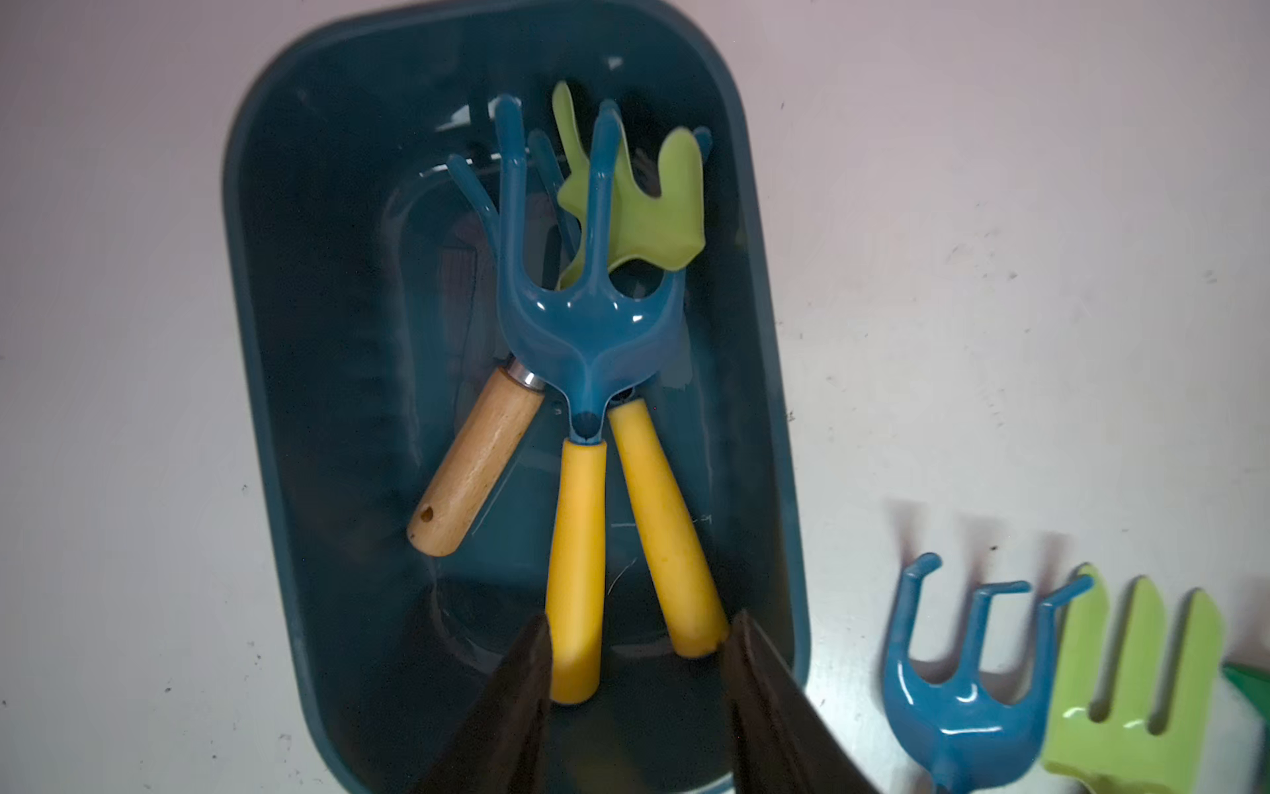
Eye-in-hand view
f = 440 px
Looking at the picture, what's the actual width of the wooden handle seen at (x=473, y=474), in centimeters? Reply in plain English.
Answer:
To grasp the wooden handle seen at (x=473, y=474), the gripper must open about 2.4 cm.
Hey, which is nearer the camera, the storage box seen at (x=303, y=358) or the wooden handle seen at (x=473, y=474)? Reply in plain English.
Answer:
Of the two, the storage box seen at (x=303, y=358) and the wooden handle seen at (x=473, y=474), the one nearest the camera is the storage box.
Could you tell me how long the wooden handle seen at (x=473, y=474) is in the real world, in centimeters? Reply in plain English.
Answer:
Along its longest axis, the wooden handle seen at (x=473, y=474) measures 7.9 cm.
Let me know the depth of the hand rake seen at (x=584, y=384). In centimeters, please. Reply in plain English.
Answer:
The distance between the lens and the hand rake seen at (x=584, y=384) is 16.7 cm.
